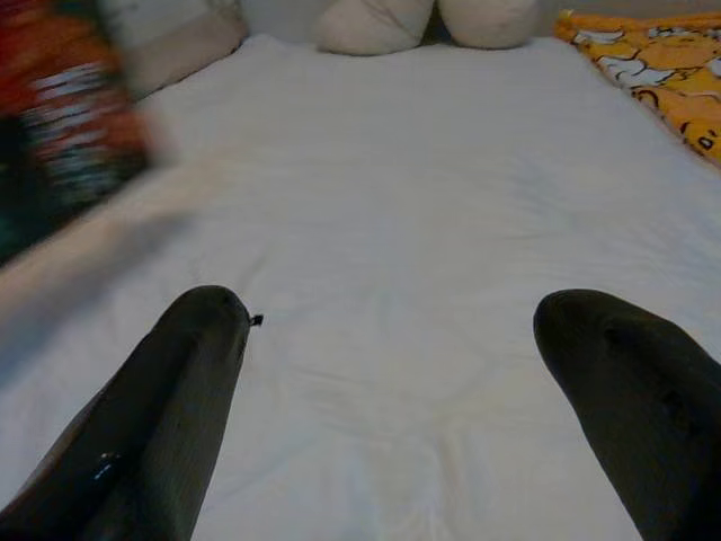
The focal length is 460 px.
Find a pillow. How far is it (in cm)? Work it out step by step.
Position in the image: (356, 27)
Edges: (318, 27), (425, 27)
Size in the image = 425 - 318 = 107 px
Real size: about 23.1 cm
Depth = focal length * real size / size in the image = 460 * 23.1 / 107 = 99.3 cm
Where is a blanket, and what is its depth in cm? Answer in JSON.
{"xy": [665, 61], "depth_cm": 77.1}
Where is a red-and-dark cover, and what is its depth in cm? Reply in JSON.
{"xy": [73, 141], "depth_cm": 27.4}
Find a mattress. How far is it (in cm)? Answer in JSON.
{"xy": [394, 205], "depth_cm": 44.5}
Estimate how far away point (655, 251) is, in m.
0.365
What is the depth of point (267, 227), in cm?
42.3
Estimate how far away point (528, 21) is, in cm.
92.6
